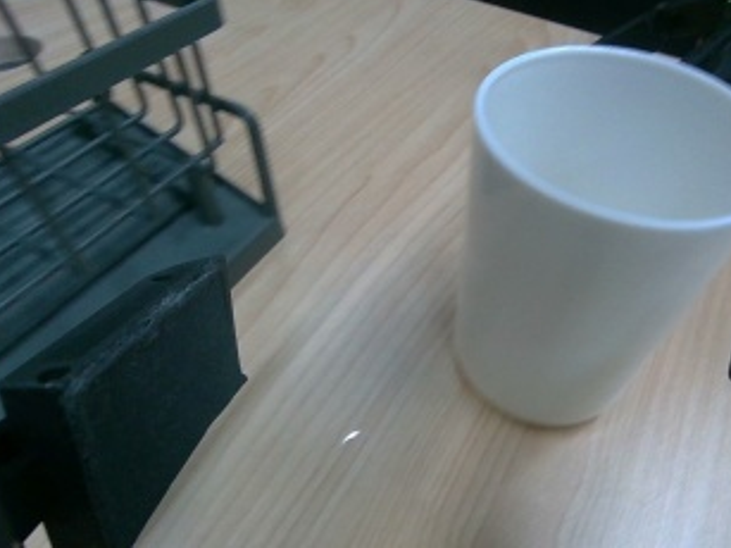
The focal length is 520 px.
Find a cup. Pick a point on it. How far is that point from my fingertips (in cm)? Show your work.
Where the fingertips would meet: pixel (479, 296), depth ≈ 11.4 cm
Cup: pixel (610, 237), depth ≈ 10.6 cm
Ahead = object depth - fingertip depth = 10.6 - 11.4 = -0.8 cm
Right of the fingertips ≈ 2.6 cm
Down from the fingertips ≈ -1.3 cm
Total distance = √(ahead² + right² + down²) = √((-0.8)² + 2.6² + (-1.3)²) = 3.0 cm
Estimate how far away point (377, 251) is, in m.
0.23
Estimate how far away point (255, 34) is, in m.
0.35
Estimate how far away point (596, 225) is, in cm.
10.5
